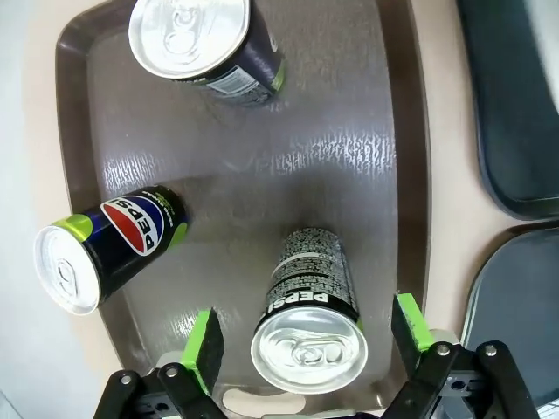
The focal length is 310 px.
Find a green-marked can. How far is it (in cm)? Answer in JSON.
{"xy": [202, 44], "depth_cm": 10.1}
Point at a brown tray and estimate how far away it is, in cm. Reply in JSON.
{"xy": [384, 175], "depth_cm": 22.4}
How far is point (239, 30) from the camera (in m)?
0.098
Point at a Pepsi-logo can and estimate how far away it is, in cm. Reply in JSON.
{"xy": [106, 253], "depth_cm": 14.4}
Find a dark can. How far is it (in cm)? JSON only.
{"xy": [310, 315], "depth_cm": 12.7}
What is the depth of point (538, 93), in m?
0.188
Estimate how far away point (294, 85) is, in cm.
21.0
